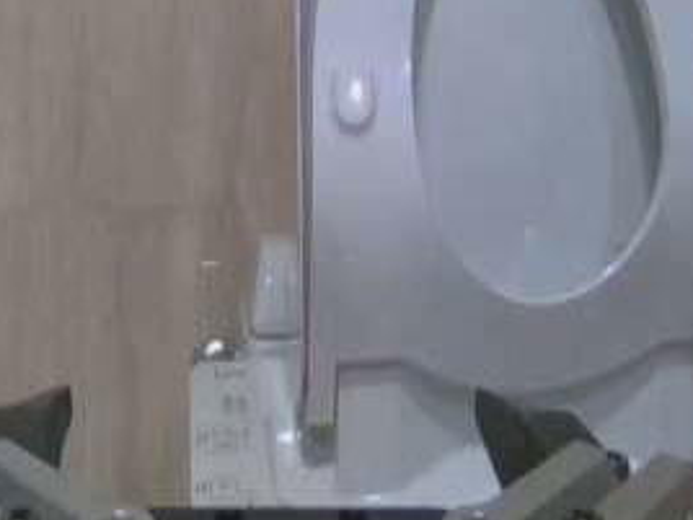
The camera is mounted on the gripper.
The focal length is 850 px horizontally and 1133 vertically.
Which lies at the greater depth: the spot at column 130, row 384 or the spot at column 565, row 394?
The spot at column 130, row 384
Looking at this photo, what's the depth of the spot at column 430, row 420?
65.2 centimetres
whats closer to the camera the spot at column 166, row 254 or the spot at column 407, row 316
The spot at column 407, row 316
